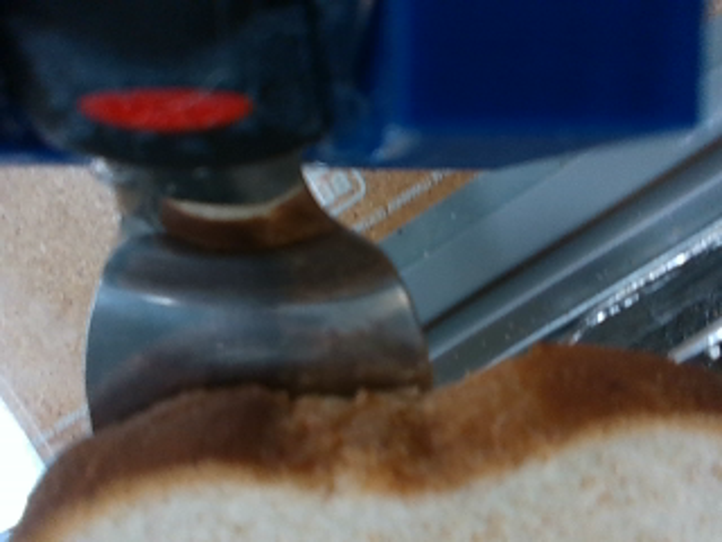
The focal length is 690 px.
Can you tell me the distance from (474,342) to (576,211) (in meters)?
0.04

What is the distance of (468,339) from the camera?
0.520 ft

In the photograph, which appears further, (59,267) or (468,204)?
(59,267)

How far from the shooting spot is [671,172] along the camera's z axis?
0.16m

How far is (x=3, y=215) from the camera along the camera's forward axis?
229mm

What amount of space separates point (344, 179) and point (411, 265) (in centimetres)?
2.7

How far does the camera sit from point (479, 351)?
0.518ft

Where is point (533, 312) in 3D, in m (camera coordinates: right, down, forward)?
(0.037, 0.010, 0.156)

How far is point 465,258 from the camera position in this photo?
16.6 cm

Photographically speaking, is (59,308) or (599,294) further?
(59,308)

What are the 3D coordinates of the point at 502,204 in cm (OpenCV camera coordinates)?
(3.1, -1.5, 16.5)

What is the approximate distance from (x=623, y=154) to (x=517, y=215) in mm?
28

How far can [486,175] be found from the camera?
16.5cm

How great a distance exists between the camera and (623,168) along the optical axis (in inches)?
6.35

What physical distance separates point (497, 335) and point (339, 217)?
0.05 metres

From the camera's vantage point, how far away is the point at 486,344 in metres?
0.16

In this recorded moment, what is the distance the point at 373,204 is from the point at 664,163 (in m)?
0.07

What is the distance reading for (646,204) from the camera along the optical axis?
0.515ft

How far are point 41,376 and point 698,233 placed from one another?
0.697 ft

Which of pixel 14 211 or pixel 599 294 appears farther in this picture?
pixel 14 211

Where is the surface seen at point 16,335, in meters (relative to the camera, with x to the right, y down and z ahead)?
(-0.122, 0.023, 0.240)
